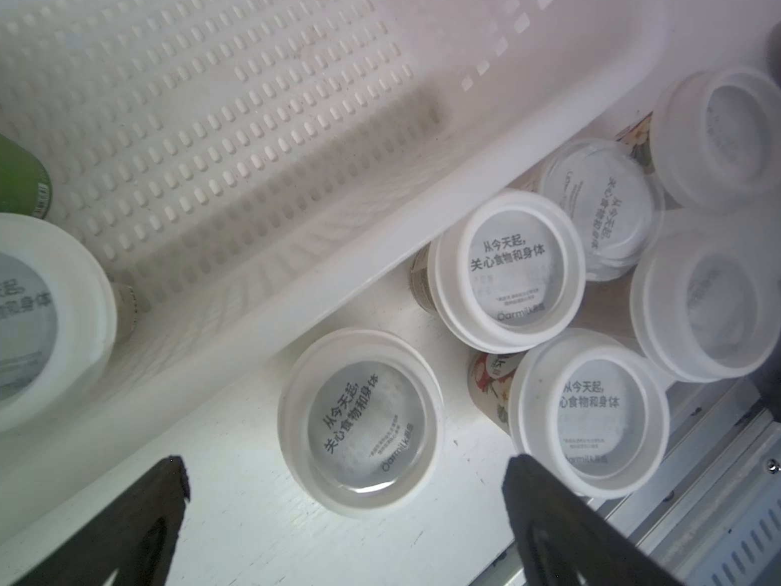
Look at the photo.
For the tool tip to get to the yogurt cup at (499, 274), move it 2.8 inches right, 0.8 inches up and 3.1 inches forward.
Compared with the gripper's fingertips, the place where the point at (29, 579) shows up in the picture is lower.
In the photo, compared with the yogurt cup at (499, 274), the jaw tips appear lower.
